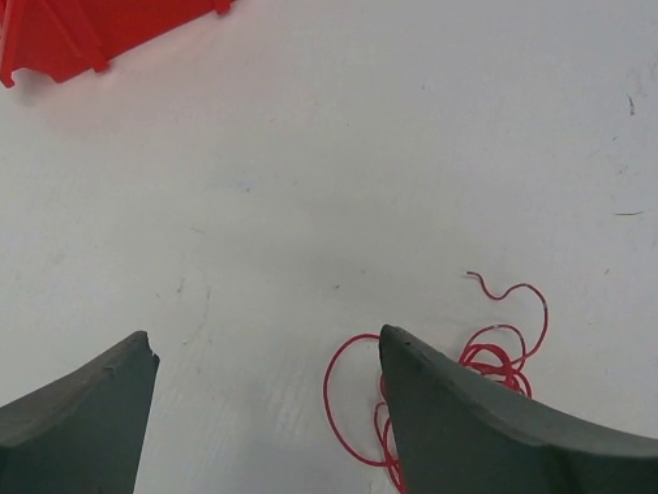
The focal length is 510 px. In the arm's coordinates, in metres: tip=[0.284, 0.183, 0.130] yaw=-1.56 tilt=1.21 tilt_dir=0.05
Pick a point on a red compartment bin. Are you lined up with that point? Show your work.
Red compartment bin: at (56, 18)
Going straight down, the gripper lands at: (294, 389)
Offset right in the image: about -0.125 m
Offset up in the image: about 0.197 m
Image right, in the arm's axes = (cos(yaw), sin(yaw)) = (cos(-1.56), sin(-1.56)) = (0.011, -1.000)
Image up, in the arm's axes = (-sin(yaw), cos(yaw)) = (1.000, 0.011)
Move = offset right * image right + offset up * image up = -0.125 * (0.011, -1.000) + 0.197 * (1.000, 0.011) = (0.196, 0.127) m
Target = tip + move = (0.284, 0.183) + (0.196, 0.127) = (0.480, 0.310) m
Length of the move = sqrt(0.196^2 + 0.127^2) = 0.234 m
Lined up (within 0.02 m)? 0.234 >= 0.02, so no
